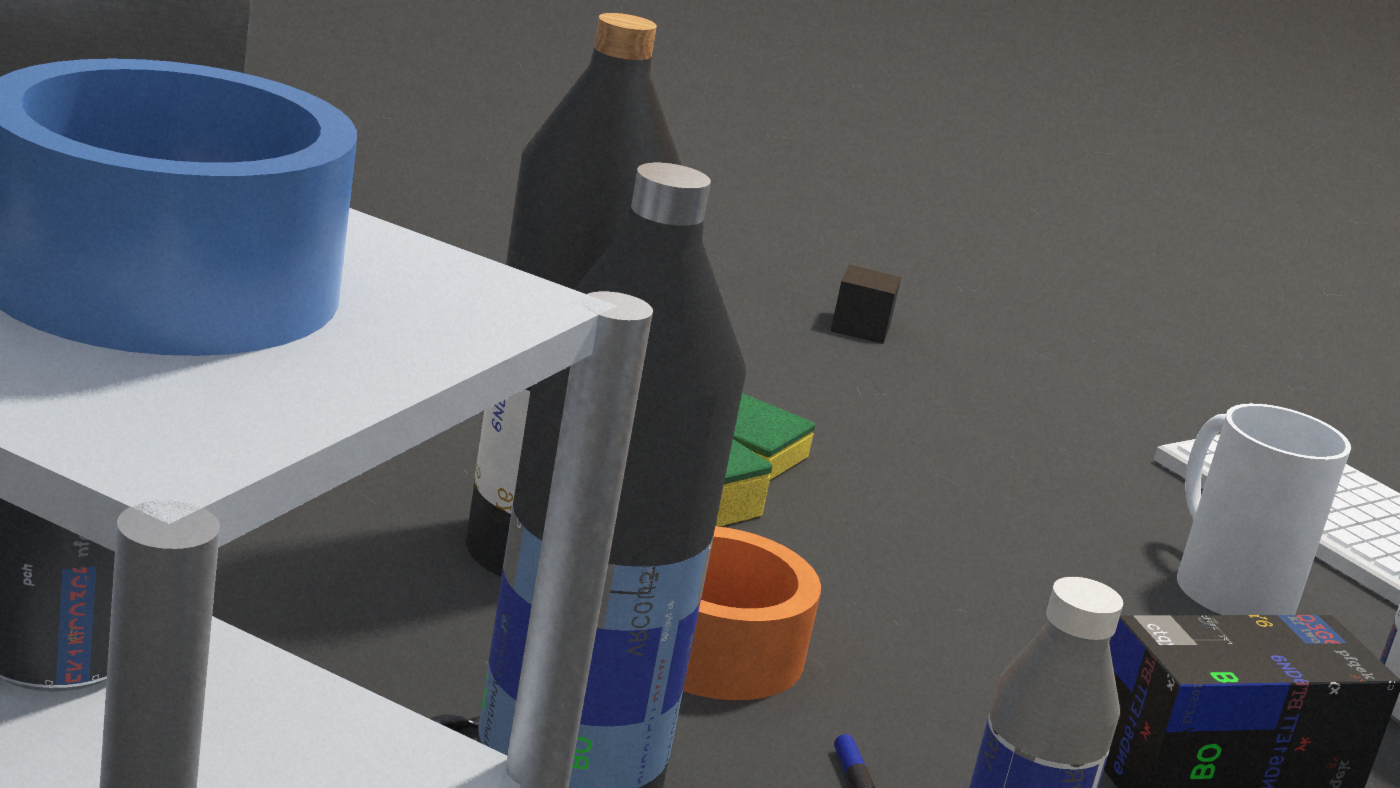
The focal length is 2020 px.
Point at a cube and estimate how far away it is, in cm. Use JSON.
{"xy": [865, 304], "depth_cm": 154.4}
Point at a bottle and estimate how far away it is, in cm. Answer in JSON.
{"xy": [1056, 697], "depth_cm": 85.3}
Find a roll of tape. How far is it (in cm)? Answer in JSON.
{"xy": [170, 220], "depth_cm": 49.2}
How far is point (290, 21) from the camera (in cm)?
210.3
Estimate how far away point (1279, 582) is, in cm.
122.3
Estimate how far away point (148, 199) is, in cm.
48.9
